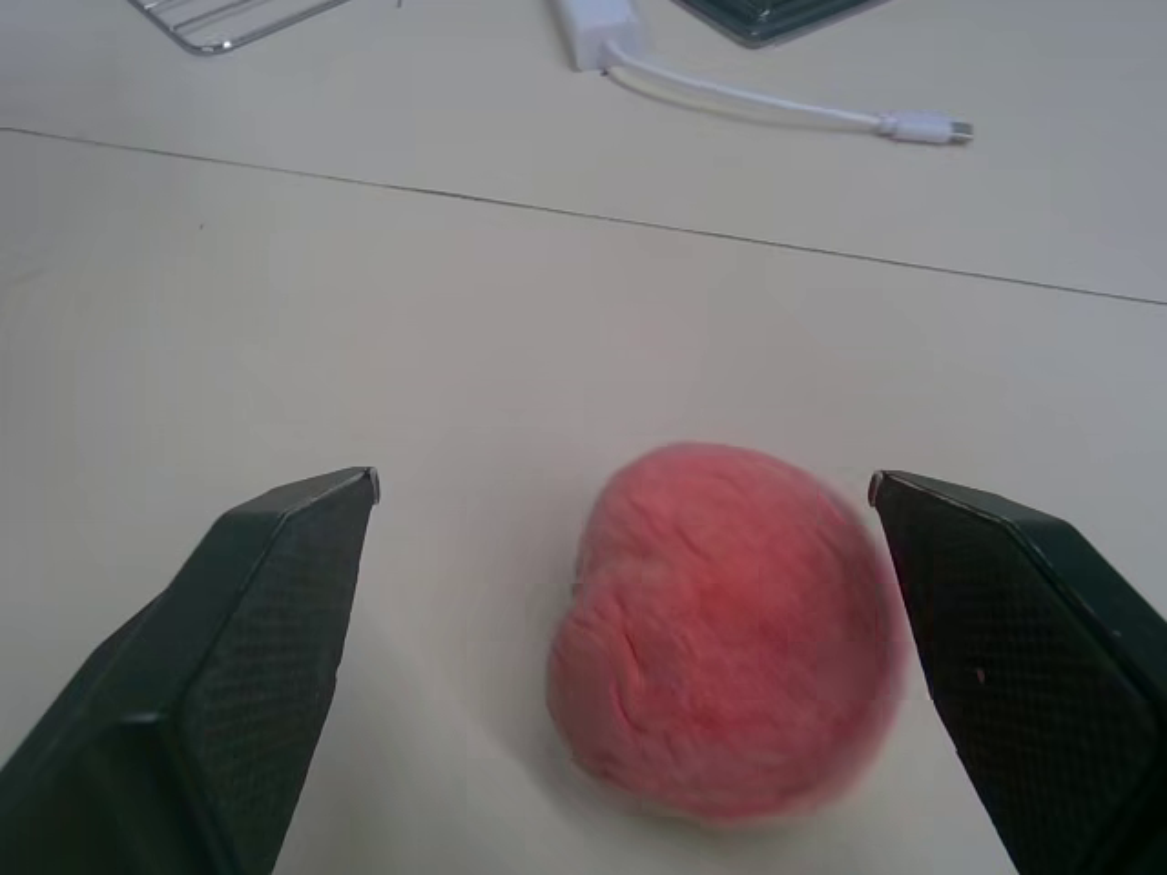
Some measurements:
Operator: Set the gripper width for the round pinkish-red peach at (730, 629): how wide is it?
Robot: approx. 46 millimeters
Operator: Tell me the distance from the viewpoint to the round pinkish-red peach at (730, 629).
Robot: approx. 95 millimeters
